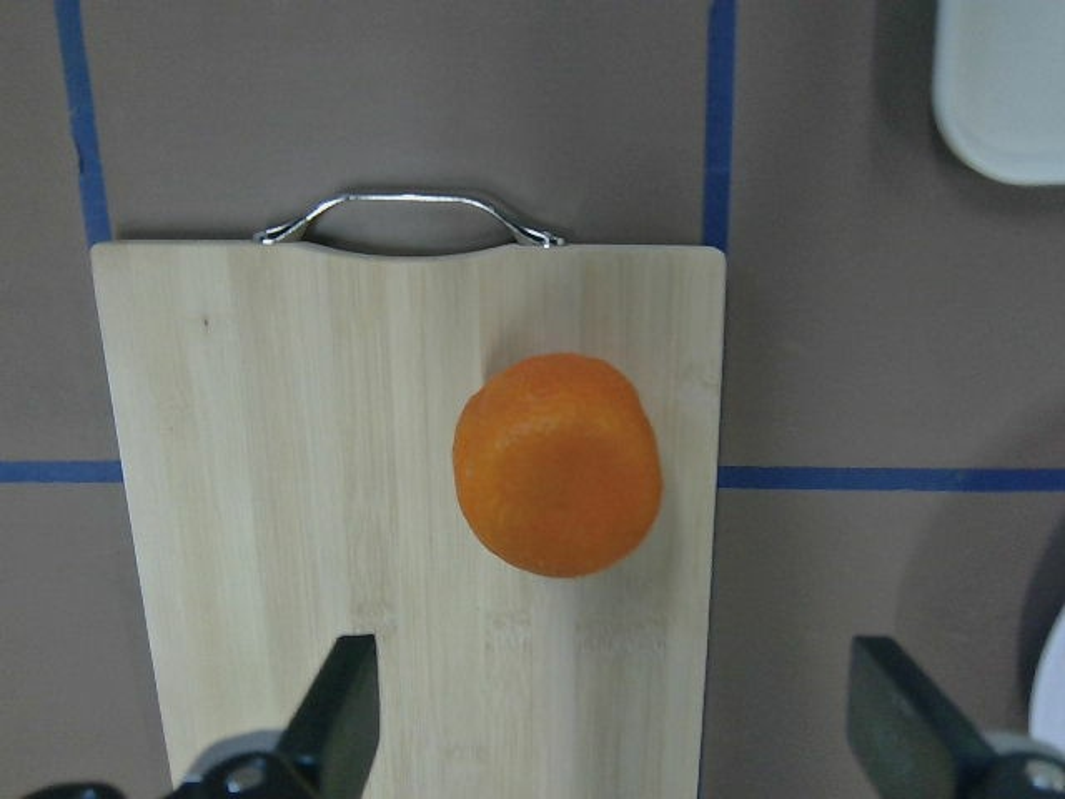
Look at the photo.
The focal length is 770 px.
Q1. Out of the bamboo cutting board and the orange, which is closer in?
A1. The orange.

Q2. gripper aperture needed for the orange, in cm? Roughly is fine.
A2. 6 centimetres.

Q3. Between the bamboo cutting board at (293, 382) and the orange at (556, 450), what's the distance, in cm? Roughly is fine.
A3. 13 centimetres.

